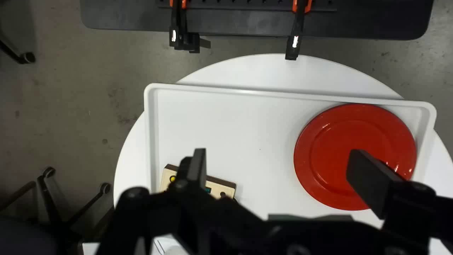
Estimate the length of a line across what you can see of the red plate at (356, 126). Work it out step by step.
Physical size ≈ 26.4 cm
Opposite edges: (304, 188), (400, 120)
Size in pixels = √((400 − 304)² + (188 − 120)²) = 118 px
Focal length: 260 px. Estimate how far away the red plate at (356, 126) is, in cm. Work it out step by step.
Distance from the camera = focal length × physical size / size in pixels = 260 × 26.4 / 118 = 58.2 cm
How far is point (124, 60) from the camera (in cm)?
154.1
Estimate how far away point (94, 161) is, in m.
1.772
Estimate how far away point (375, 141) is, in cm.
60.1
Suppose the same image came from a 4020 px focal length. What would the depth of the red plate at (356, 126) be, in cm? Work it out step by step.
Distance from the camera = focal length × physical size / size in pixels = 4020 × 26.4 / 118 = 899.4 cm
